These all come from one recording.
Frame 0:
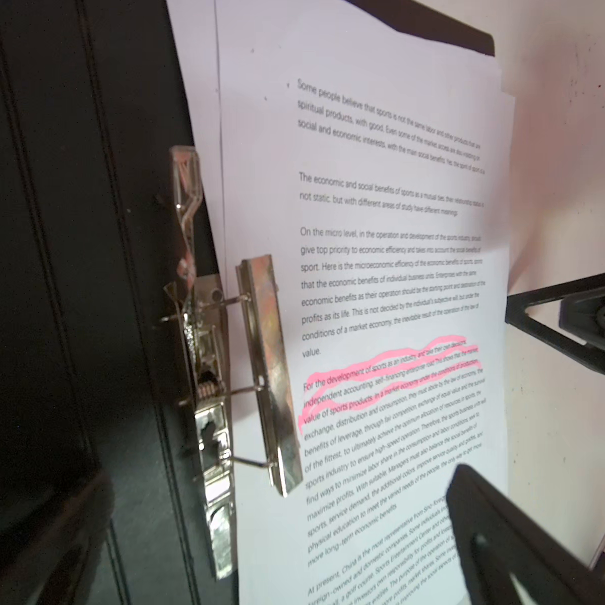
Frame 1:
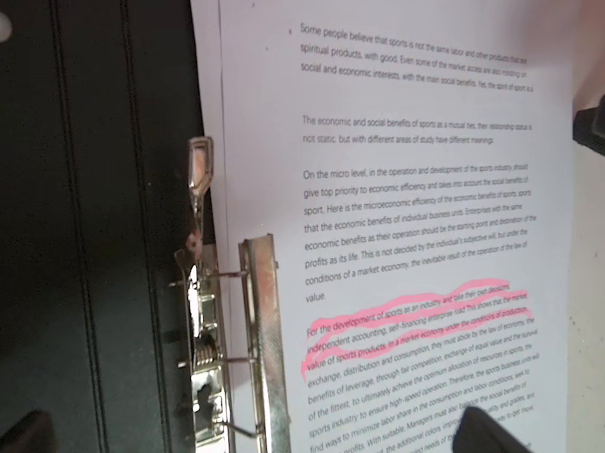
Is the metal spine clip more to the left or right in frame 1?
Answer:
left
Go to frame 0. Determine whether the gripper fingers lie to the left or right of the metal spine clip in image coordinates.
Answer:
right
